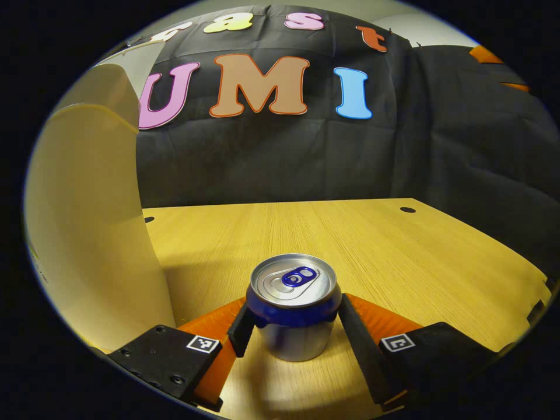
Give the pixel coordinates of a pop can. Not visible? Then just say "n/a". (293, 306)
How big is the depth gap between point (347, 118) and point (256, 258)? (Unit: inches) 10.4 inches.
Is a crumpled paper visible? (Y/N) N.
